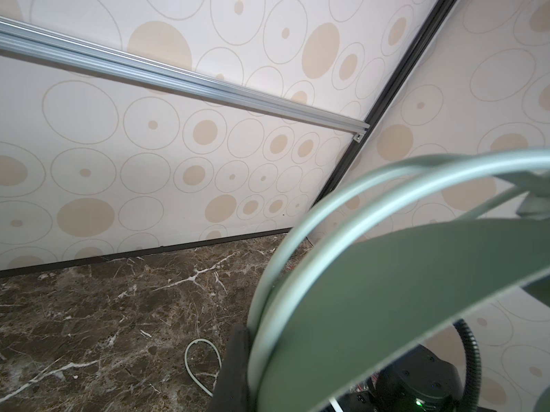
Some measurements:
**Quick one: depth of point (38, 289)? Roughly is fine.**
42 cm

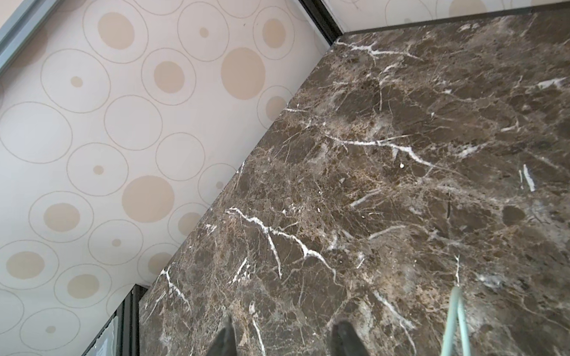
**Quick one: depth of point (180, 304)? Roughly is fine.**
51 cm

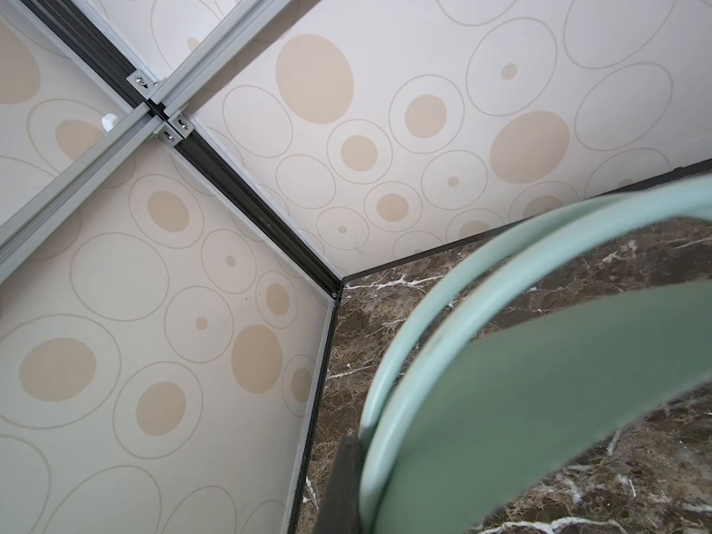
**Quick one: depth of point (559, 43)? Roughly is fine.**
36 cm

